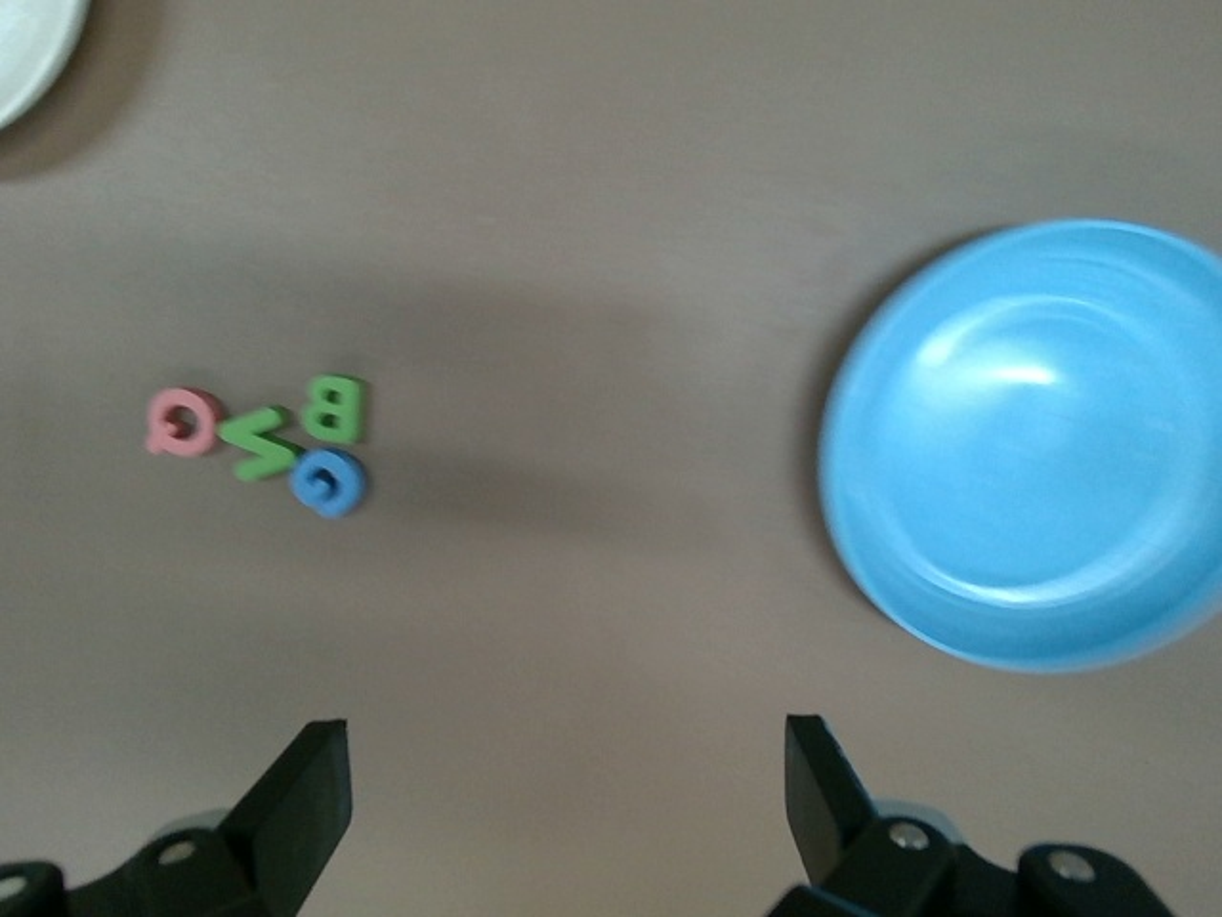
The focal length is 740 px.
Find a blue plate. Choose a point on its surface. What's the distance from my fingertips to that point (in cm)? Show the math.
Where the fingertips would meet: at (566, 730), depth ≈ 16.4 cm
Blue plate: at (1041, 449), depth ≈ 33.5 cm
Ahead = object depth - fingertip depth = 33.5 - 16.4 = 17.1 cm
Right of the fingertips ≈ 20.5 cm
Down from the fingertips ≈ -6.5 cm
Distance = sqrt(ahead^2 + right^2 + down^2) = sqrt(17.1^2 + 20.5^2 + (-6.5)^2) = 27.5 cm
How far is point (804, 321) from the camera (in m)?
0.334
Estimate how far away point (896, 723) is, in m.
0.371
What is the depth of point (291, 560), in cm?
37.1
